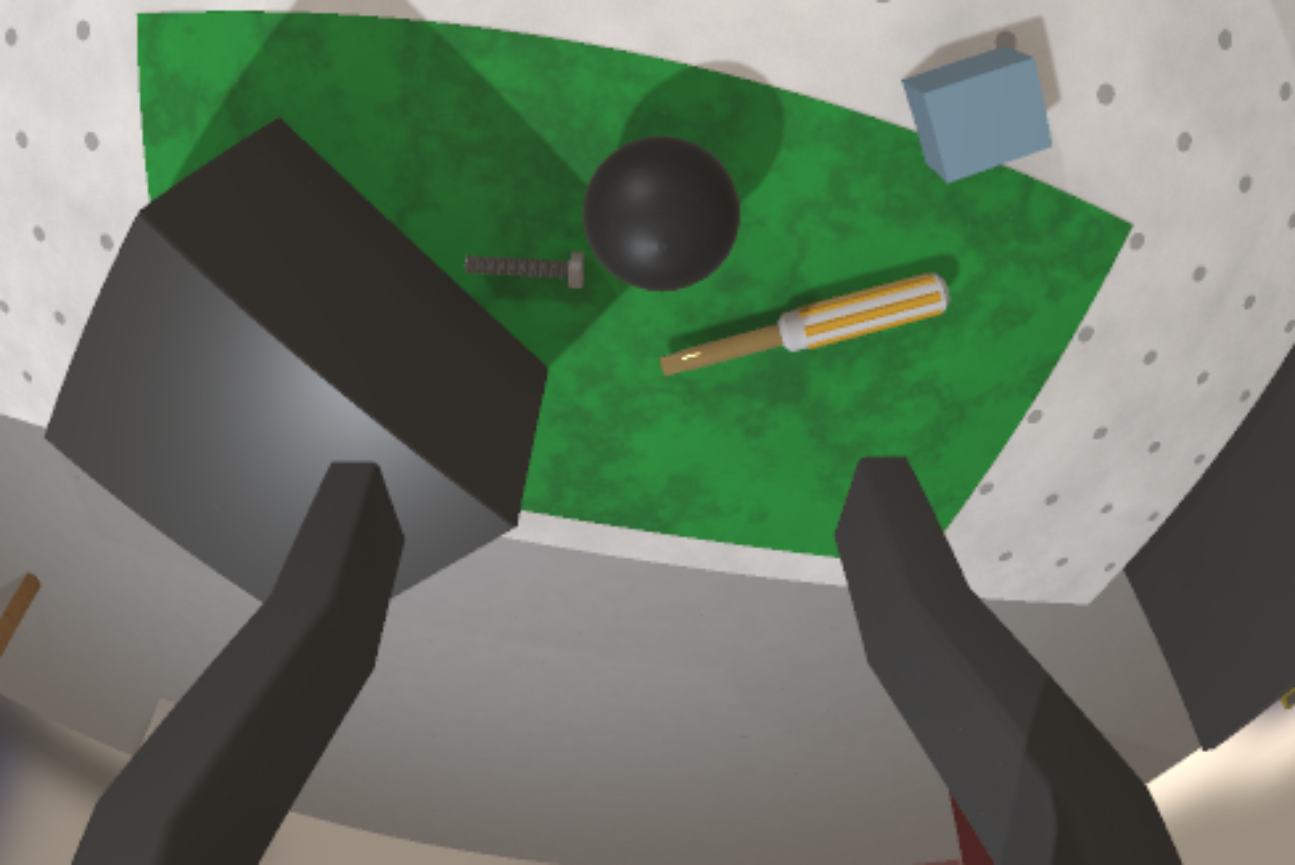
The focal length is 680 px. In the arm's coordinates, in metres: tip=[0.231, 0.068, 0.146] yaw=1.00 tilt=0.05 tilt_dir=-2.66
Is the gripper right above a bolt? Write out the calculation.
Bolt: pixel (529, 268)
Going straight down, the gripper lands at: (633, 225)
Gap right in the image ~ -0.044 m
Gap up in the image ~ -0.038 m
Image right, in the arm's axes = (cos(yaw), sin(yaw)) = (cos(1.00), sin(1.00)) = (0.540, 0.841)
Image up, in the arm's axes = (-sin(yaw), cos(yaw)) = (-0.841, 0.540)
Move = gap right * image right + gap up * image up = -0.044 * (0.540, 0.841) + (-0.038) * (-0.841, 0.540) = (0.008, -0.058) m
Goal = tip + move = (0.231, 0.068) + (0.008, -0.058) = (0.239, 0.010) m
Distance to move = sqrt(0.008**2 + (-0.058)**2) = 0.059 m
Lined up (within 0.02 m)? 0.059 >= 0.02, so no
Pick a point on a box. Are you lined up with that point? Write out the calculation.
Box: pixel (294, 371)
Going straight down, the gripper lands at: (633, 225)
Gap right in the image ~ -0.106 m
Gap up in the image ~ -0.027 m
Image right, in the arm's axes = (cos(yaw), sin(yaw)) = (cos(1.00), sin(1.00)) = (0.540, 0.841)
Image up, in the arm's axes = (-sin(yaw), cos(yaw)) = (-0.841, 0.540)
Move = gap right * image right + gap up * image up = -0.106 * (0.540, 0.841) + (-0.027) * (-0.841, 0.540) = (-0.035, -0.104) m
Goal = tip + move = (0.231, 0.068) + (-0.035, -0.104) = (0.196, -0.036) m
Distance to move = sqrt((-0.035)**2 + (-0.104)**2) = 0.110 m
Lined up (within 0.02 m)? 0.110 >= 0.02, so no
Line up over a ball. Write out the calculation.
Ball: pixel (662, 212)
Going straight down, the gripper lands at: (633, 225)
Gap right in the image ~ 0.009 m
Gap up in the image ~ 0.005 m
Image right, in the arm's axes = (cos(yaw), sin(yaw)) = (cos(1.00), sin(1.00)) = (0.540, 0.841)
Image up, in the arm's axes = (-sin(yaw), cos(yaw)) = (-0.841, 0.540)
Move = gap right * image right + gap up * image up = 0.009 * (0.540, 0.841) + 0.005 * (-0.841, 0.540) = (0.001, 0.010) m
Goal = tip + move = (0.231, 0.068) + (0.001, 0.010) = (0.232, 0.078) m
Distance to move = sqrt(0.001**2 + 0.010**2) = 0.010 m
Lined up already (within 0.02 m)? 0.010 < 0.02, so yes
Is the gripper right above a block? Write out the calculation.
Block: pixel (979, 112)
Going straight down, the gripper lands at: (633, 225)
Gap right in the image ~ 0.126 m
Gap up in the image ~ 0.041 m
Image right, in the arm's axes = (cos(yaw), sin(yaw)) = (cos(1.00), sin(1.00)) = (0.540, 0.841)
Image up, in the arm's axes = (-sin(yaw), cos(yaw)) = (-0.841, 0.540)
Move = gap right * image right + gap up * image up = 0.126 * (0.540, 0.841) + 0.041 * (-0.841, 0.540) = (0.034, 0.128) m
Goal = tip + move = (0.231, 0.068) + (0.034, 0.128) = (0.265, 0.196) m
Distance to move = sqrt(0.034**2 + 0.128**2) = 0.132 m
Lined up (within 0.02 m)? 0.132 >= 0.02, so no
